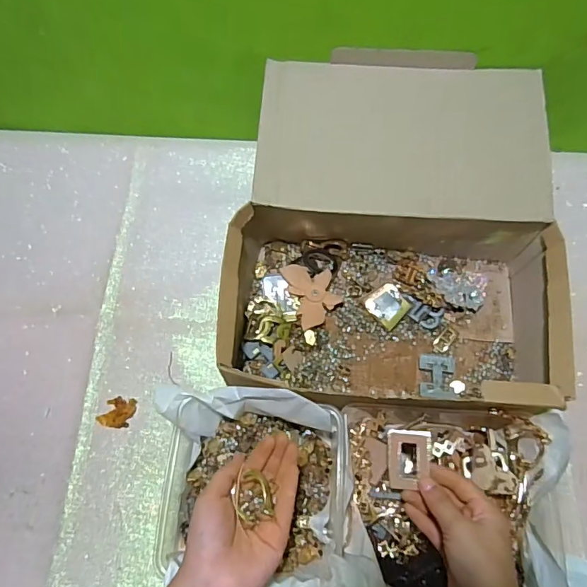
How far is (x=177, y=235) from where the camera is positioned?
0.61 meters

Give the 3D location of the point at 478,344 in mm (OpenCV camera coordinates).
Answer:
(214, 61, 539)

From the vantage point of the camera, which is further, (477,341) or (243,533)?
(477,341)

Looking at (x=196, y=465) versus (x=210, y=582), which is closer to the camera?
(x=210, y=582)

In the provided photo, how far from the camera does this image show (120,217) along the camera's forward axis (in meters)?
0.62

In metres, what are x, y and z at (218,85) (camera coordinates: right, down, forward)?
(-0.094, -0.257, 0.598)

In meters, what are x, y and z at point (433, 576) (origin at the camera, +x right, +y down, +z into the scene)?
(0.125, 0.254, 0.407)

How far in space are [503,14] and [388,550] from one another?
535 millimetres

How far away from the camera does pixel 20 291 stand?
0.58 metres

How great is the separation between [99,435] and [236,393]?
0.591 ft

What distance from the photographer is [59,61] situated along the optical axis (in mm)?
580

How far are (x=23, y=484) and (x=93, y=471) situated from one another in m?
0.07

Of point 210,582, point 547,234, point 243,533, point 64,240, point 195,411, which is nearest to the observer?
point 210,582

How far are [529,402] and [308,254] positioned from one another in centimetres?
29.1

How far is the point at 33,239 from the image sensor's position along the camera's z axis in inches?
23.94

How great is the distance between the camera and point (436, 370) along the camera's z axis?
0.52m

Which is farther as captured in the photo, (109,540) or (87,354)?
(87,354)

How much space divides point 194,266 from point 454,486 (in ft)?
1.26

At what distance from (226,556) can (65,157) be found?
55.3 cm

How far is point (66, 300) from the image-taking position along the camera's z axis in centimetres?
57.7

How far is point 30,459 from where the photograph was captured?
0.50 m

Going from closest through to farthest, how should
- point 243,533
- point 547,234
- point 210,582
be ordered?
1. point 210,582
2. point 243,533
3. point 547,234

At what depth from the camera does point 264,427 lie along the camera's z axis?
0.47 m
